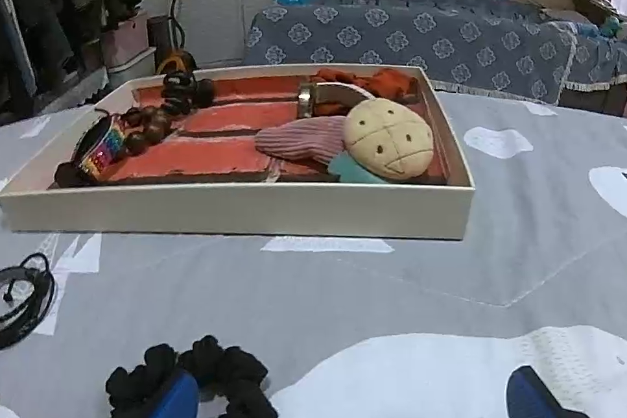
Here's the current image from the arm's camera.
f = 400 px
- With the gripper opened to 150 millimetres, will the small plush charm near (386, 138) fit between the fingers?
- Yes.
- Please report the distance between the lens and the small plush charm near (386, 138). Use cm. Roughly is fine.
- Roughly 24 centimetres from the viewpoint.
